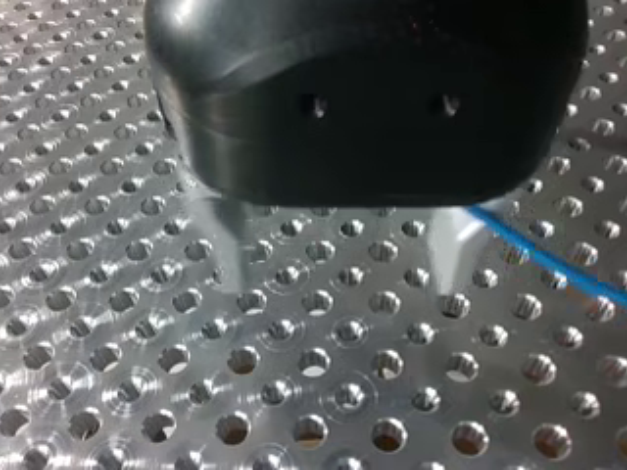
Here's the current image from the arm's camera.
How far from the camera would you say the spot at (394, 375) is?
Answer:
16.9 centimetres
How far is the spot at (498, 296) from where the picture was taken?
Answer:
17.8 centimetres
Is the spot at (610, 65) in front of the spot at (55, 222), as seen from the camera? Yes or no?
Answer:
no
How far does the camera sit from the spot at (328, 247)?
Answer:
19.4 centimetres
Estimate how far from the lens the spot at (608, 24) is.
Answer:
26.6 centimetres
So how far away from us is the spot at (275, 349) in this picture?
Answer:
17.0 centimetres
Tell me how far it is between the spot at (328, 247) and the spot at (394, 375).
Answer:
4.8 centimetres
